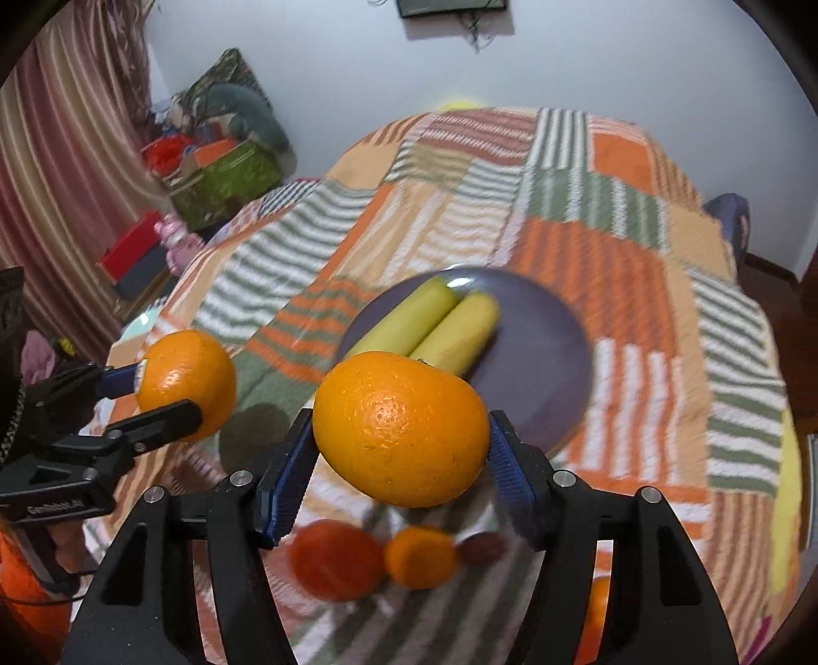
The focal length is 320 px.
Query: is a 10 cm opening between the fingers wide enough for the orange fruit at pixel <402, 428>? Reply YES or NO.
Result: YES
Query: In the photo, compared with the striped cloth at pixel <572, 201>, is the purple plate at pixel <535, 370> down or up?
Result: down
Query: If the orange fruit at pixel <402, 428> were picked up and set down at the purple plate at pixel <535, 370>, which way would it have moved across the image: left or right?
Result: right
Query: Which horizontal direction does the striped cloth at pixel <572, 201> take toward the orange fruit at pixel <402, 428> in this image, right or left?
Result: left
